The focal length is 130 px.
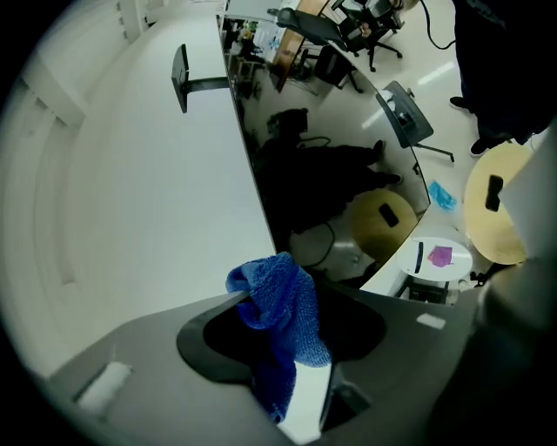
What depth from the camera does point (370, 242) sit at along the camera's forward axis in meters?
0.979

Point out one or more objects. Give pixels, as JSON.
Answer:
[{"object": "blue cloth", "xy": [283, 306]}]
